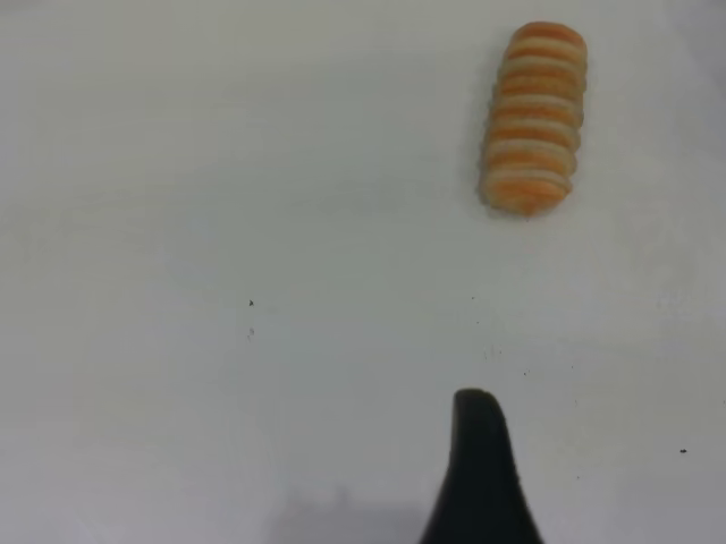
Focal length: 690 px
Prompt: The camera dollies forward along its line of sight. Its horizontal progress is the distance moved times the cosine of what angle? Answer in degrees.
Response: about 71°

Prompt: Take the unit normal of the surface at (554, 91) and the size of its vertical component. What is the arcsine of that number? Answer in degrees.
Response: about 80°

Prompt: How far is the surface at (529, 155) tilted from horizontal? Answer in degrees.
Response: about 10°

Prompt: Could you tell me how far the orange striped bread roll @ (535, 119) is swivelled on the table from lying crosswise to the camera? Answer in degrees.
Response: about 78°

